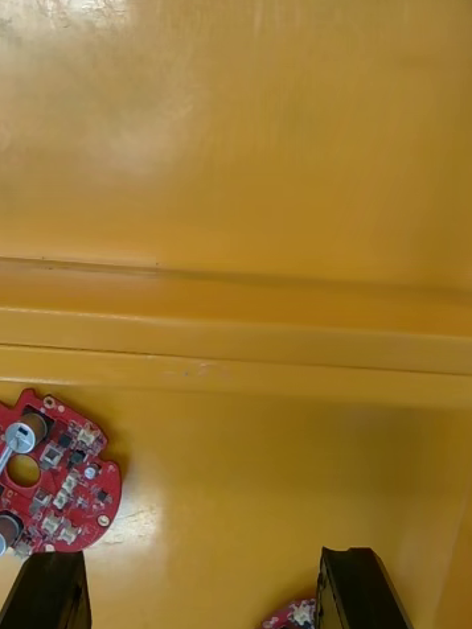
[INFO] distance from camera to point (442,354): 20.0cm
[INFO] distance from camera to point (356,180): 24.4cm
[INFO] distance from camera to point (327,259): 25.3cm
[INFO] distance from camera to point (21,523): 27.2cm
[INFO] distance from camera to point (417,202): 24.9cm
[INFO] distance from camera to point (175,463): 27.8cm
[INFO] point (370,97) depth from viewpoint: 23.4cm
